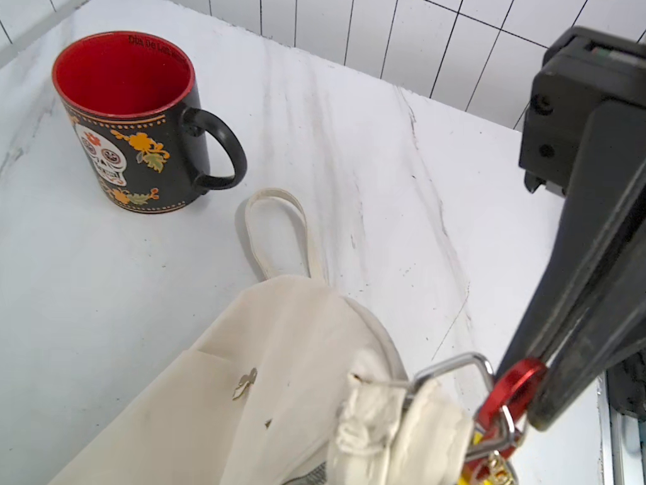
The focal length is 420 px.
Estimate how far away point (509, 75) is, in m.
0.583
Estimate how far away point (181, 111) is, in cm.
33.6
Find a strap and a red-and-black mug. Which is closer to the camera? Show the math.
Strap: pixel (284, 194), depth: about 43.9 cm
Red-and-black mug: pixel (124, 79), depth: about 37.4 cm
Compare the depths: 37.4 < 43.9
Answer: red-and-black mug
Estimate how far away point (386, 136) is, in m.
0.524
